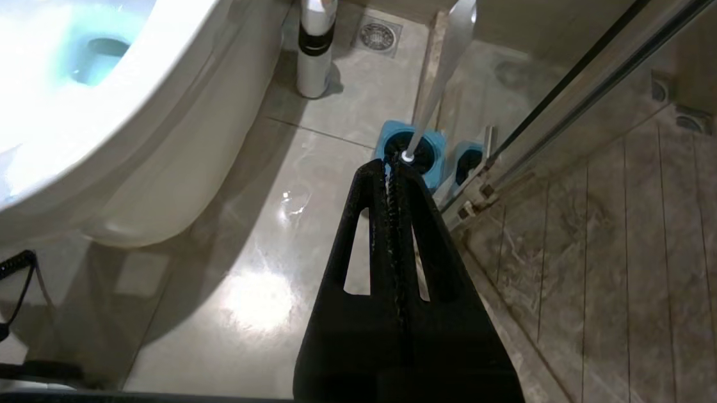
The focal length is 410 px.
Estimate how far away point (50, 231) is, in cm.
37.7
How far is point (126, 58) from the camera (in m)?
0.35
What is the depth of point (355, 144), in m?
0.82
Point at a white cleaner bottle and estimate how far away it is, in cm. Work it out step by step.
Position in the image: (315, 34)
Opposite edges: (298, 30), (333, 33)
Size in the image = sqrt((333 - 298)^2 + (33 - 30)^2) = 35 px
Real size ≈ 5.8 cm
Distance from the camera = focal length * real size / size in the image = 410 * 5.8 / 35 = 67.9 cm
